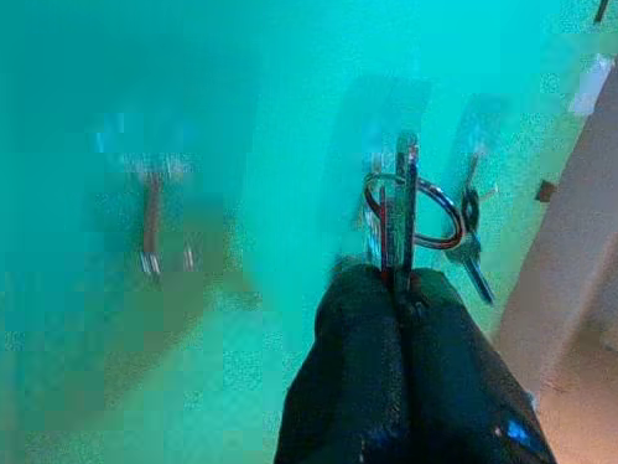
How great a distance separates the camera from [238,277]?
0.485 feet

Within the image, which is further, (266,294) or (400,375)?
(266,294)

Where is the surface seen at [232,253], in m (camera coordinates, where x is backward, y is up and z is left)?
(-0.141, -0.006, 0.021)

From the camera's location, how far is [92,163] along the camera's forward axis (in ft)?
0.338

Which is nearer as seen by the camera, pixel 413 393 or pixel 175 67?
pixel 413 393

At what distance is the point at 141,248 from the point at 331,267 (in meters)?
0.078

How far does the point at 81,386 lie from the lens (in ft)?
0.410

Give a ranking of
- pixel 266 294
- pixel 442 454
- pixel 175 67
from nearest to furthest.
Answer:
pixel 442 454 → pixel 175 67 → pixel 266 294

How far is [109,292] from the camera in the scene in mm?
118

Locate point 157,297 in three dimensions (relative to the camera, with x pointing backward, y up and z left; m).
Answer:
(-0.129, -0.016, 0.038)

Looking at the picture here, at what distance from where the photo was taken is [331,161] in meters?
0.156

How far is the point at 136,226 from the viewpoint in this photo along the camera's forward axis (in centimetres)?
11.6

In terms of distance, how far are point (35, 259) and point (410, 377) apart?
0.256 ft

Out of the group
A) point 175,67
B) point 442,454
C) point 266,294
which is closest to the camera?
point 442,454

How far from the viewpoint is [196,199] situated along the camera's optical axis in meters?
0.124

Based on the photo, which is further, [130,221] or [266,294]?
[266,294]

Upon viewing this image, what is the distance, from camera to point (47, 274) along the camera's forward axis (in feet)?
0.349

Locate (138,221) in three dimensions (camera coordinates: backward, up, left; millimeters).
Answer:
(-116, 2, 38)

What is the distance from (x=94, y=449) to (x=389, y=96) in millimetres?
135

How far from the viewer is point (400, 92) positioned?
167mm

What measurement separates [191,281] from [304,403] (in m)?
0.075

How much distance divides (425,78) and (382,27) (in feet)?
0.114

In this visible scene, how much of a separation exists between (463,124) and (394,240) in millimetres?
140
